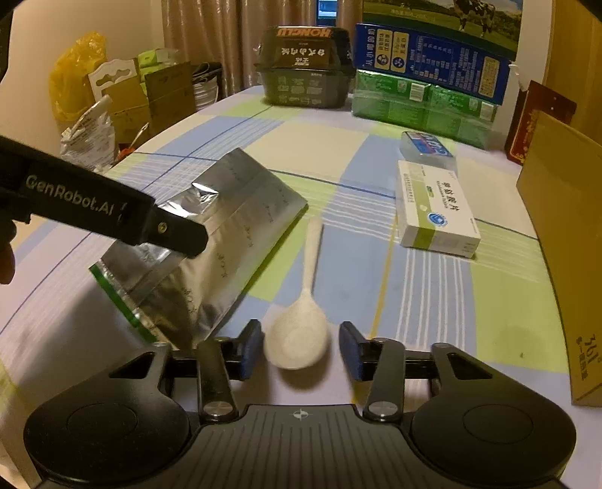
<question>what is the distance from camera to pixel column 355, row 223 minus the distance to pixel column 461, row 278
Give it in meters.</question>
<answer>0.048 meters.</answer>
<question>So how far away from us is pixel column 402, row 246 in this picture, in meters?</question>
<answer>It's about 0.232 meters away.</answer>
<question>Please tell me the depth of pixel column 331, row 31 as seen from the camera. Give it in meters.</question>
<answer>Around 0.384 meters.</answer>
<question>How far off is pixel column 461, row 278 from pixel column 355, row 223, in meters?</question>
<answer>I'd say 0.106 meters.</answer>
